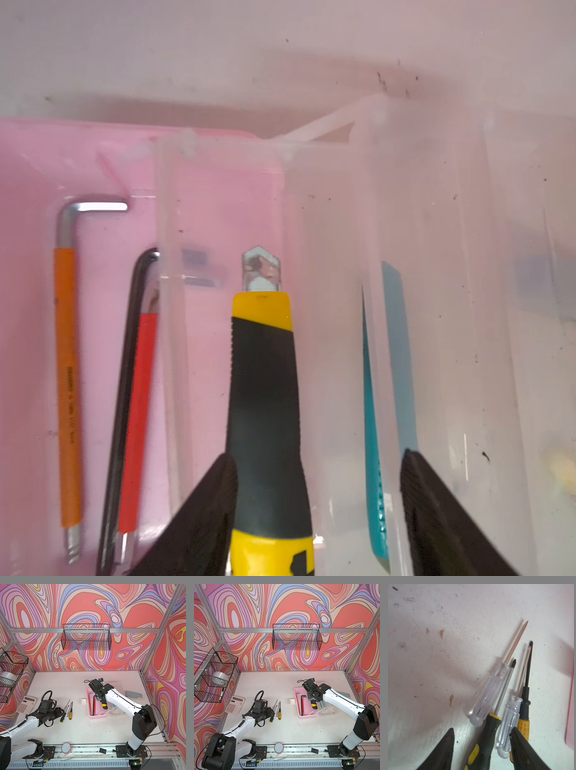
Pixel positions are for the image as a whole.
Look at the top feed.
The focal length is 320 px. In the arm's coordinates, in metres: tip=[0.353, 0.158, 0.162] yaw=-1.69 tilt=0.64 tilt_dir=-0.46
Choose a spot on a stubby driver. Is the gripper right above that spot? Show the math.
Stubby driver: at (266, 400)
Where the gripper would land: (279, 418)
Offset right in the picture ≈ -0.007 m
Offset up in the picture ≈ 0.008 m
Picture right, in the arm's axes = (cos(yaw), sin(yaw)) = (cos(-1.69), sin(-1.69)) = (-0.119, -0.993)
Picture up, in the arm's axes = (-sin(yaw), cos(yaw)) = (0.993, -0.119)
Move = offset right × picture right + offset up × picture up = -0.007 × (-0.119, -0.993) + 0.008 × (0.993, -0.119) = (0.009, 0.006) m
Target = tip + move = (0.353, 0.158) + (0.009, 0.006) = (0.362, 0.164) m
Distance to move = √(0.009² + 0.006²) = 0.011 m
Lined up (within 0.02 m)? 0.011 < 0.02, so yes
